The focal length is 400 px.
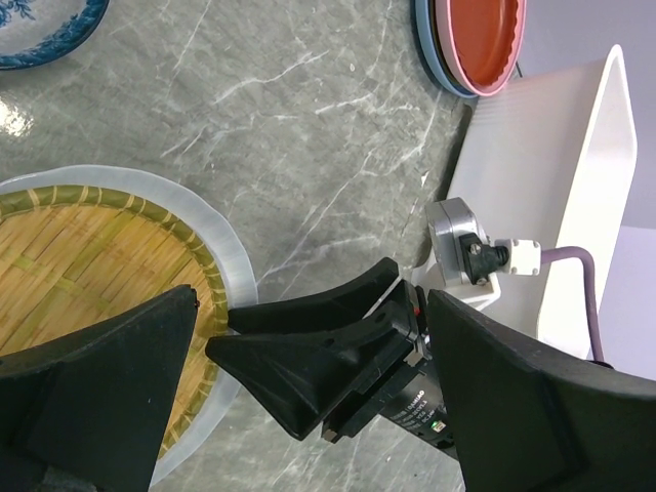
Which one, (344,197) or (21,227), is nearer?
(21,227)

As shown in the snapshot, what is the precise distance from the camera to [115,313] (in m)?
0.231

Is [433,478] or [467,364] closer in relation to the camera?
[467,364]

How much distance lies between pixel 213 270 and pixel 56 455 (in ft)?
0.633

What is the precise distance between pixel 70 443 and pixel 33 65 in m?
0.171

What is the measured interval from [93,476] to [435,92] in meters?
0.507

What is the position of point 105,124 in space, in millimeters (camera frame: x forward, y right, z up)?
(247, -137, 77)

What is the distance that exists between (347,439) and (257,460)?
0.452 feet

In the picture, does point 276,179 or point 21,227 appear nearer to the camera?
point 21,227

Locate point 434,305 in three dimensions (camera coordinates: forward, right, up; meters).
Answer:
(0.139, 0.037, -0.020)

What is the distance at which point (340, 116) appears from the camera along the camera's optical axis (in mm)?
388

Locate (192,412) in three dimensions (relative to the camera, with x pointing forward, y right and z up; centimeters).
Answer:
(26.9, -9.1, -11.1)

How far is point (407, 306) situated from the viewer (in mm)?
223

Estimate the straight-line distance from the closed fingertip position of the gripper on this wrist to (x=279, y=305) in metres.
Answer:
0.128

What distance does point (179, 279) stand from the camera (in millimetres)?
251

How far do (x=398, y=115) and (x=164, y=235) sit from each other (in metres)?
0.309

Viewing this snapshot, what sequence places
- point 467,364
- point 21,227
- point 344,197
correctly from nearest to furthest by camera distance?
point 467,364 → point 21,227 → point 344,197

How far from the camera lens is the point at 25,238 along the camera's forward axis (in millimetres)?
191

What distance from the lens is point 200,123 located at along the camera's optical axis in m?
0.290

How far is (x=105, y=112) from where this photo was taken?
245mm

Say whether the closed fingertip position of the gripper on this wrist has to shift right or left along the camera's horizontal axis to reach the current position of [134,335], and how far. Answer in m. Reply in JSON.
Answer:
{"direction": "left", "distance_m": 0.043}

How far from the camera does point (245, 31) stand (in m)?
0.303

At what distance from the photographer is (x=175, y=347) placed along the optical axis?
12.9 centimetres

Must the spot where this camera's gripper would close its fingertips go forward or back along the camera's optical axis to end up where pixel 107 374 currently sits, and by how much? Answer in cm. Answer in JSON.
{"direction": "back", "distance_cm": 6.0}

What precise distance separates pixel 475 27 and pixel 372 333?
451 millimetres

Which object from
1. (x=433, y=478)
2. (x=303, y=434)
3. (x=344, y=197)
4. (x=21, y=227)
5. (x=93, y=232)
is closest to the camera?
(x=21, y=227)

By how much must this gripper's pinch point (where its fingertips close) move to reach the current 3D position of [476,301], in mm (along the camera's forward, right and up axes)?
(67, 87, -11)
